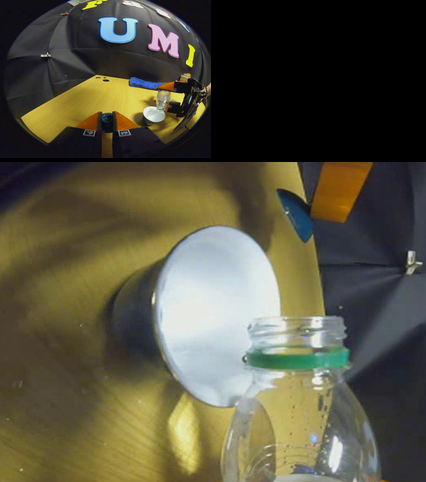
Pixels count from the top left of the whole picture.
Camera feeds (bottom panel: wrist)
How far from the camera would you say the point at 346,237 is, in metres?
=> approx. 0.636 metres
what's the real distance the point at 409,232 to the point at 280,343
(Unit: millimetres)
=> approx. 653 millimetres
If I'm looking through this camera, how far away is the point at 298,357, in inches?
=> approx. 3.1 inches
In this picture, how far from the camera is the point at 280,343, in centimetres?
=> approx. 8.3 centimetres
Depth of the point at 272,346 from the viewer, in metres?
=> approx. 0.084 metres
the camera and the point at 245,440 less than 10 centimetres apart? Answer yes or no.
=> yes
